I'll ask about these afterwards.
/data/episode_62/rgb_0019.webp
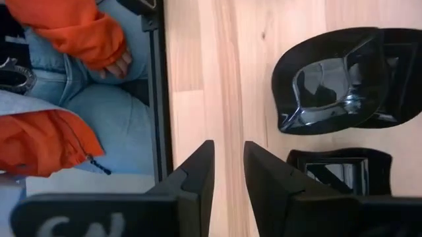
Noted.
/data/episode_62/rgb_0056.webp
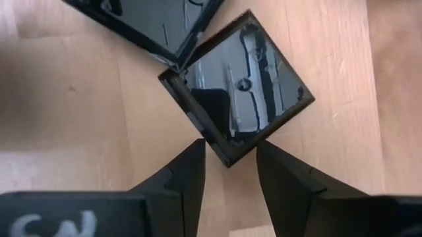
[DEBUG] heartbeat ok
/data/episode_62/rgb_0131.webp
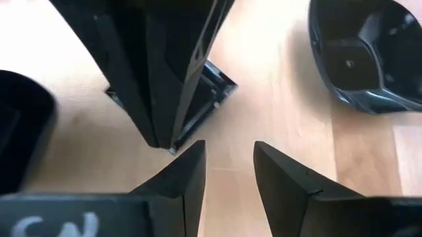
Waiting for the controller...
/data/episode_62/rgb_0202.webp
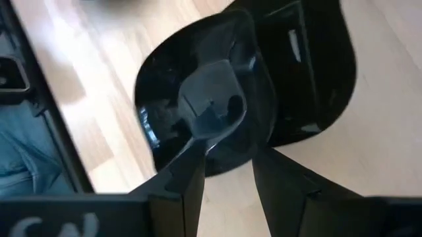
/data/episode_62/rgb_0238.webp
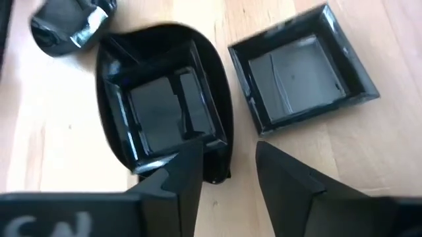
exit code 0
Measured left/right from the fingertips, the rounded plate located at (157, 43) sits 4.0 cm to the left.
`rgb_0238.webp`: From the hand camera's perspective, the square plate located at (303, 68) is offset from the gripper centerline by 3.8 cm up.
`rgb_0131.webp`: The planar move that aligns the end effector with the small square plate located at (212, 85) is 0.8 cm to the left and 2.1 cm up.
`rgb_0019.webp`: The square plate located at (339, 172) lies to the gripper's right.
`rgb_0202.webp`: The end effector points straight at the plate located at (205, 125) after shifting 1.3 cm to the left and 1.1 cm up.
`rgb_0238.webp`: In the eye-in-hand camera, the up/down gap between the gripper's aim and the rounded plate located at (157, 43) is 5.3 cm up.
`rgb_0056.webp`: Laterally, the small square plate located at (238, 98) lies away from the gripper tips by 0.5 cm to the right.
